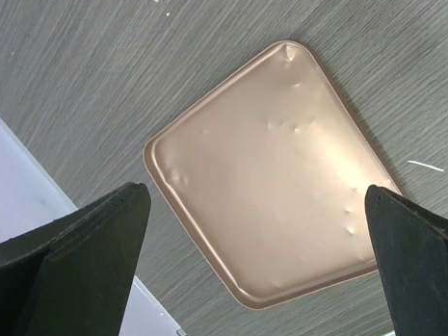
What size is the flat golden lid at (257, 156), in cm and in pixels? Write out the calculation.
Actual size ≈ 19.1 cm
Edges: (214, 88), (339, 282)
Apparent size = √((339 - 214)² + (282 - 88)²) = 231 px
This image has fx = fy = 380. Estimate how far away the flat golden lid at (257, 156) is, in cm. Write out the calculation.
Depth = focal length × actual size / apparent size = 380 × 19.1 / 231 = 31.4 cm
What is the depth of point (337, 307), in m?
0.327
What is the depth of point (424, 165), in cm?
26.2
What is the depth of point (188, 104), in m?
0.320
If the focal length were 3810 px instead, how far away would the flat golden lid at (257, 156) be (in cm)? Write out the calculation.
Depth = focal length × actual size / apparent size = 3810 × 19.1 / 231 = 315.0 cm
